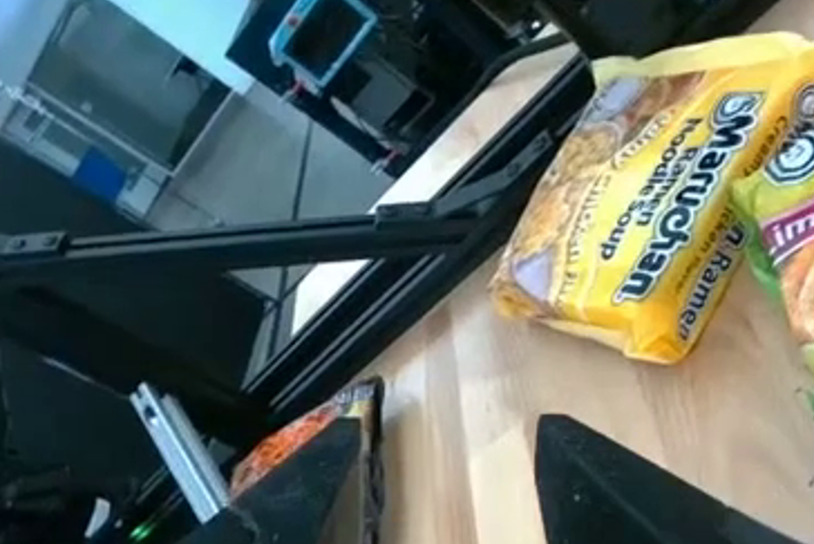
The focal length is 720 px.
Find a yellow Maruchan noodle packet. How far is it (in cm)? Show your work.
Position in the image: (625, 247)
Edge pixels: (586, 337), (729, 38)
Span in pixels = sqrt((729 - 586)**2 + (337 - 38)**2) = 331 px
Real span ~ 13.9 cm
Distance = focal length * real span / span in pixels = 720 * 13.9 / 331 = 30.2 cm
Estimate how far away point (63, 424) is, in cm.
246.7
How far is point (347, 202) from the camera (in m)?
3.06
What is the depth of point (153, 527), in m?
0.61
